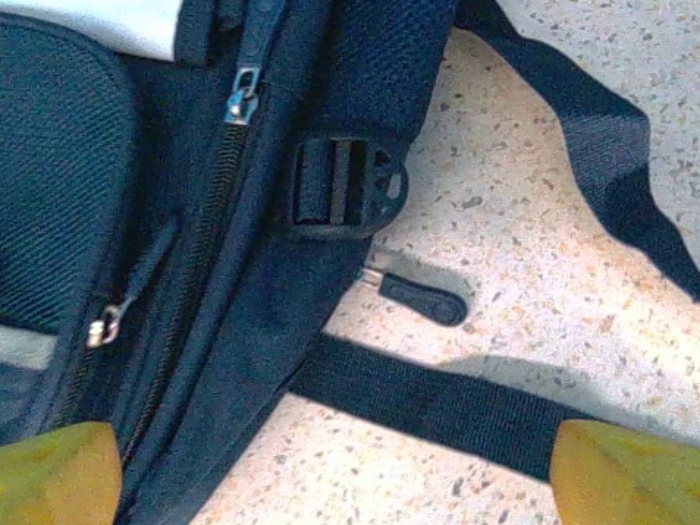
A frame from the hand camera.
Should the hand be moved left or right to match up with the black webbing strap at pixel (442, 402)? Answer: right
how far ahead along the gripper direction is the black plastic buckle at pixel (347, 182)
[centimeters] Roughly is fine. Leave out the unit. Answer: 9
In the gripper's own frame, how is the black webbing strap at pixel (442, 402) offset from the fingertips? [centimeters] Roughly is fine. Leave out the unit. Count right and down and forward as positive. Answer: [4, 6, 8]
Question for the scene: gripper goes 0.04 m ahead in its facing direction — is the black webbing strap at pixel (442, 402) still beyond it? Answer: Yes.
